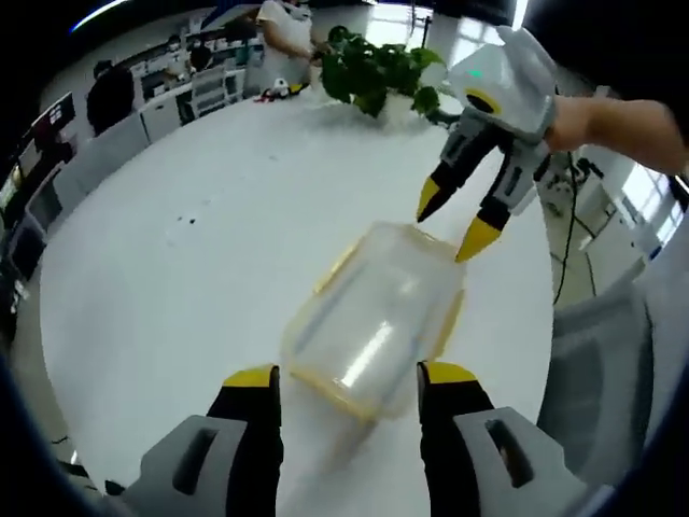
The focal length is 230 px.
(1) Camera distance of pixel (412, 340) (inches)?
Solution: 9.2
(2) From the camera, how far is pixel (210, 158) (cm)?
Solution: 42.3
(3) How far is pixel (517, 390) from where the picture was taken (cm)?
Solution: 19.6
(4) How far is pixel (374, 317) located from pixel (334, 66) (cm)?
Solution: 60.2
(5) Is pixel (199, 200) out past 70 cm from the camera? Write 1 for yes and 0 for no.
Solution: 0
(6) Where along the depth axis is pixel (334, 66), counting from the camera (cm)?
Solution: 43.8
